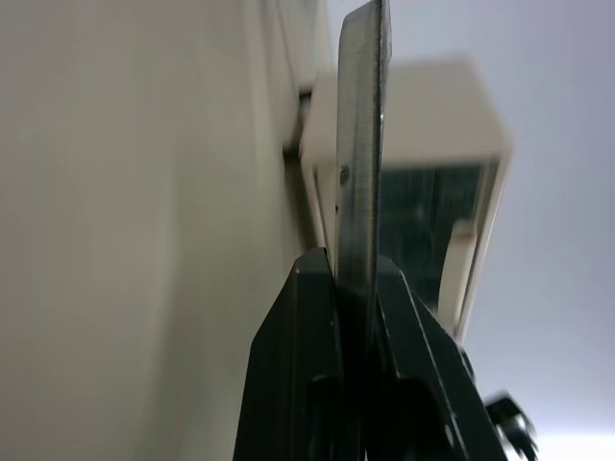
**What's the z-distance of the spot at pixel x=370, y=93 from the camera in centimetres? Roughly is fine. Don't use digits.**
six centimetres

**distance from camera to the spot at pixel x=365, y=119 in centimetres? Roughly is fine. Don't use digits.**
six centimetres

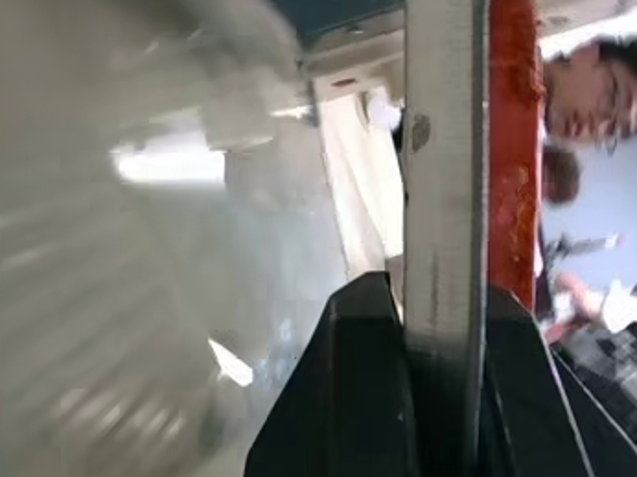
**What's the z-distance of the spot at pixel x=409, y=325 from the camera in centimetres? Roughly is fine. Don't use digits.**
seven centimetres

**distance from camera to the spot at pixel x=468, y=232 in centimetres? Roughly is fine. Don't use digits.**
six centimetres

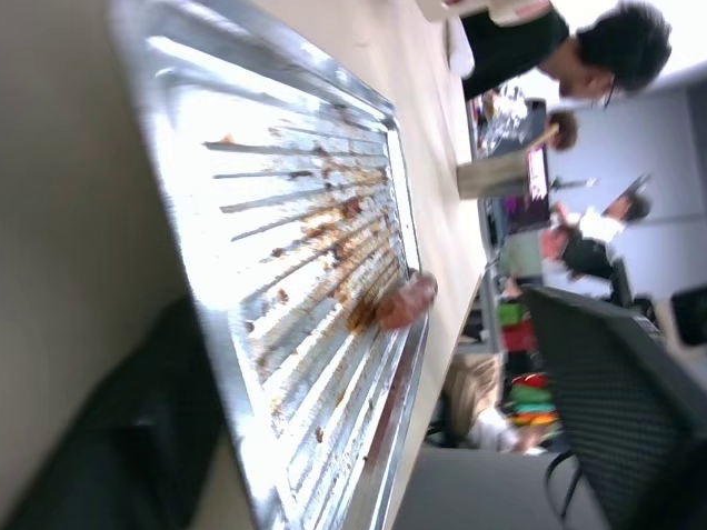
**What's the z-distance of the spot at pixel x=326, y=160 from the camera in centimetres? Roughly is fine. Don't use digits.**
seventeen centimetres

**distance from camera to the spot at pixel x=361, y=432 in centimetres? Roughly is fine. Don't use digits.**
seventeen centimetres

